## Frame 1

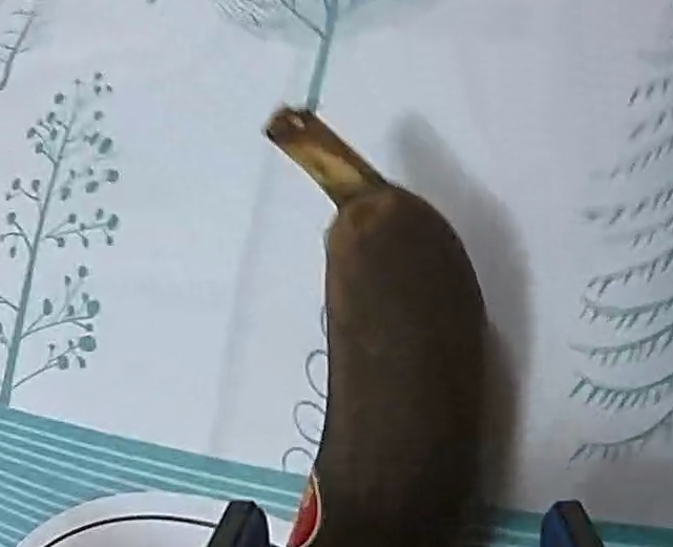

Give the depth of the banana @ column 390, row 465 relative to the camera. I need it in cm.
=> 11.5 centimeters
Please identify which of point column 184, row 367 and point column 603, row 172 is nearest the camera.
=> point column 603, row 172
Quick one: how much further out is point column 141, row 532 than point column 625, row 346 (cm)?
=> 2.7 centimeters
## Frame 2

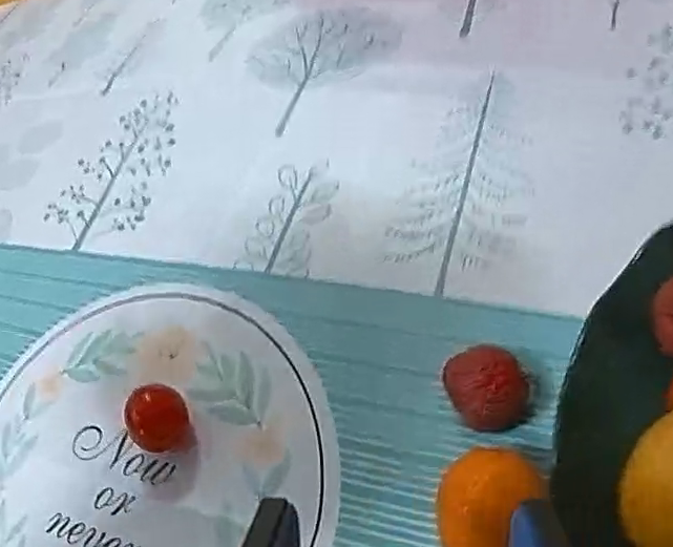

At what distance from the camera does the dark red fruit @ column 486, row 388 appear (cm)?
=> 20.5 centimeters
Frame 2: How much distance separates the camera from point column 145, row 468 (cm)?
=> 25.1 centimeters
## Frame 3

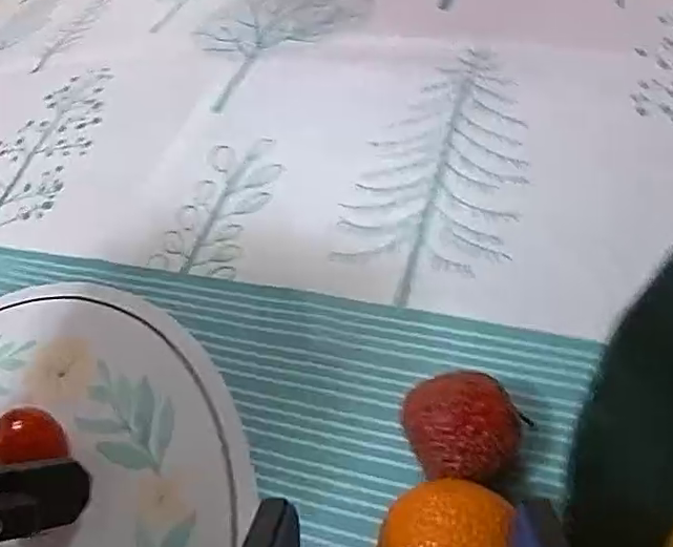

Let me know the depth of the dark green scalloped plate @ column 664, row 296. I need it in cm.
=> 15.1 centimeters
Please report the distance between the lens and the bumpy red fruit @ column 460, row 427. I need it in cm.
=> 14.3 centimeters
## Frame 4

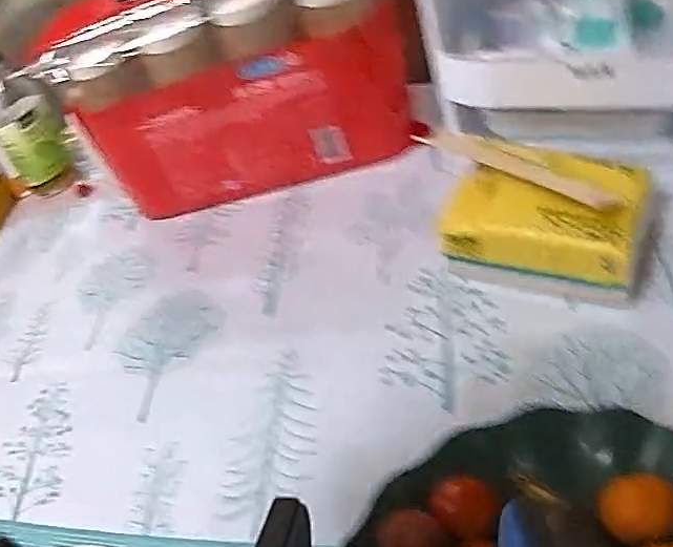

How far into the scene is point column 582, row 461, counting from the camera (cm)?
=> 31.4 centimeters
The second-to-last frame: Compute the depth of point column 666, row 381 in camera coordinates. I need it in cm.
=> 14.2 centimeters
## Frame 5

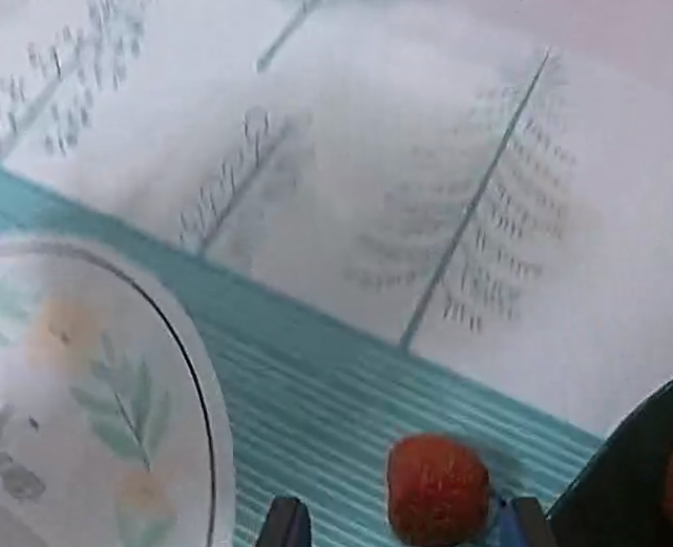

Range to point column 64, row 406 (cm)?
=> 20.3 centimeters
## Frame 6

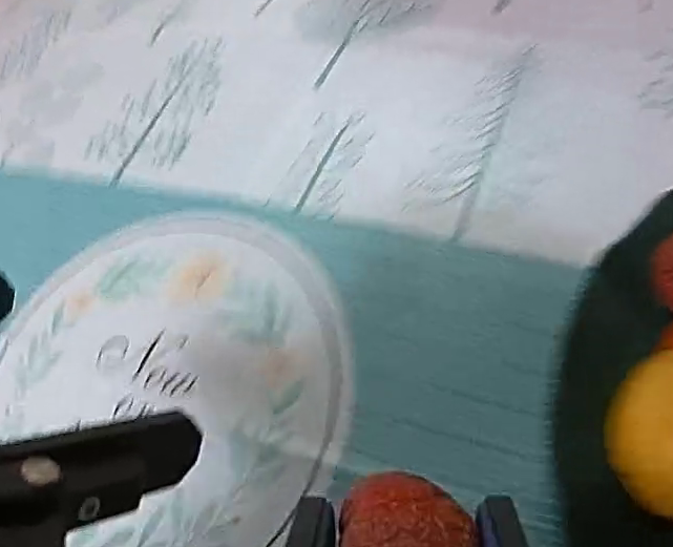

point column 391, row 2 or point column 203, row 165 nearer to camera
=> point column 203, row 165
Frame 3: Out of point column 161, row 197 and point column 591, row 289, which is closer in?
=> point column 591, row 289
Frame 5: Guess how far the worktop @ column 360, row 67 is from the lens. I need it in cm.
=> 25.7 centimeters
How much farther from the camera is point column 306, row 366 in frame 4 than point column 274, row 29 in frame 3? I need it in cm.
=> 11.7 centimeters
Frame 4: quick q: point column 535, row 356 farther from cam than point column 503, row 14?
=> nope
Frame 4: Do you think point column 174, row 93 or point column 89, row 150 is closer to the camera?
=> point column 174, row 93
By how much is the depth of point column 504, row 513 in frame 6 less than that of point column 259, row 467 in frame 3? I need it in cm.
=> 6.6 centimeters
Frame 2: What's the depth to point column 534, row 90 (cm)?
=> 31.6 centimeters
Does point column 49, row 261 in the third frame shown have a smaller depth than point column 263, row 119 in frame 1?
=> nope
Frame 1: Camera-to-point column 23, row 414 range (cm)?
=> 18.9 centimeters
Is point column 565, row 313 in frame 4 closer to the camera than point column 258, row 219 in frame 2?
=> nope
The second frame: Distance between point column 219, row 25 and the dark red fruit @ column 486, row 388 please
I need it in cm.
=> 34.8 centimeters
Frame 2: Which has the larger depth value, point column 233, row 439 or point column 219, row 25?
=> point column 219, row 25
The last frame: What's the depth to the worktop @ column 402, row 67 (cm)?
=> 35.3 centimeters
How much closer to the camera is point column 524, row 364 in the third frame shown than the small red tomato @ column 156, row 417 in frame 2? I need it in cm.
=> 6.3 centimeters
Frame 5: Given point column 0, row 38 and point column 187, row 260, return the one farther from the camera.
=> point column 0, row 38
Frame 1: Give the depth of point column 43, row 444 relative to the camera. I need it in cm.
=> 18.2 centimeters
